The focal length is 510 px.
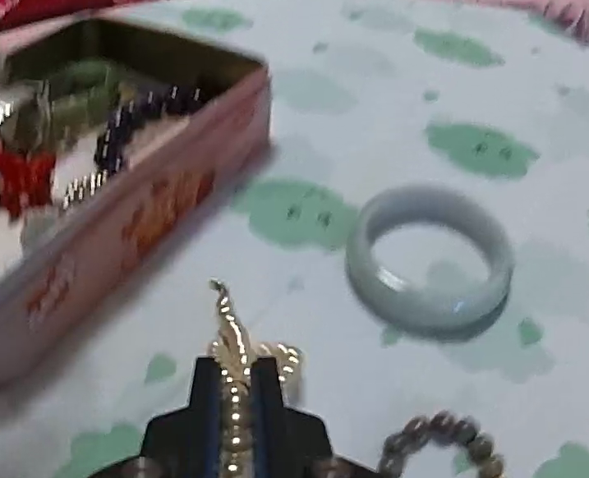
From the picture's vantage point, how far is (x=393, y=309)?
0.626ft

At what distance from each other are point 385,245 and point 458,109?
0.125 meters

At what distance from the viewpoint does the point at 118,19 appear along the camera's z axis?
11.15 inches

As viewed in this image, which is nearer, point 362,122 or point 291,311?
point 291,311

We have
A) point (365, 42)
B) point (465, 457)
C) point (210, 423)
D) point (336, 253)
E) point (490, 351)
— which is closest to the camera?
point (210, 423)

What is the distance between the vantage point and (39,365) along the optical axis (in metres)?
0.171

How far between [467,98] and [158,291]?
8.84 inches

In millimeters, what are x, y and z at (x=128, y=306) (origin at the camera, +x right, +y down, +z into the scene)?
(-66, 27, 193)

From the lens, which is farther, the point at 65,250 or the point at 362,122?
the point at 362,122

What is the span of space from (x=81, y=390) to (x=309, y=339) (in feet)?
0.284

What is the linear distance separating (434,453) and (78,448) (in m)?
0.121

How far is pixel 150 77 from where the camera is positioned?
0.302 meters

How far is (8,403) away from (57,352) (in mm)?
29

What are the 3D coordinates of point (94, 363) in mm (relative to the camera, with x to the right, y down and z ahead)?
(-74, 47, 174)

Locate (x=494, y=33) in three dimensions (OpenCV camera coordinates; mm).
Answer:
(166, -164, 362)

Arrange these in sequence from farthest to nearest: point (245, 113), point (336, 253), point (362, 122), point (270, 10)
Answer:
point (270, 10)
point (362, 122)
point (245, 113)
point (336, 253)

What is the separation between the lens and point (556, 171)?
0.254 m

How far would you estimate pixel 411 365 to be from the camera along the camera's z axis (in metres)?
0.179

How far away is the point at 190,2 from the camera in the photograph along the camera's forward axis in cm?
40.0

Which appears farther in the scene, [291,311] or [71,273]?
[291,311]

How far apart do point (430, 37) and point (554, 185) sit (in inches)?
6.58

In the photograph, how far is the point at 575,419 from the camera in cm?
15.9

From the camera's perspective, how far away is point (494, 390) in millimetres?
170
